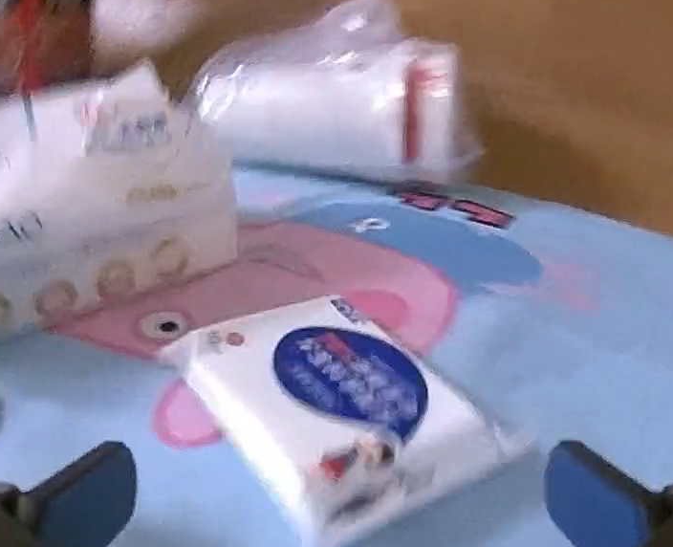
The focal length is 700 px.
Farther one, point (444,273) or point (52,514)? point (444,273)
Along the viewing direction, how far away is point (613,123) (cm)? 43.0
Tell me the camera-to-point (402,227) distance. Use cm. 35.9
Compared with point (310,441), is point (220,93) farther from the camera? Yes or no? yes
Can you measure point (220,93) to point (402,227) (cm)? 14.0
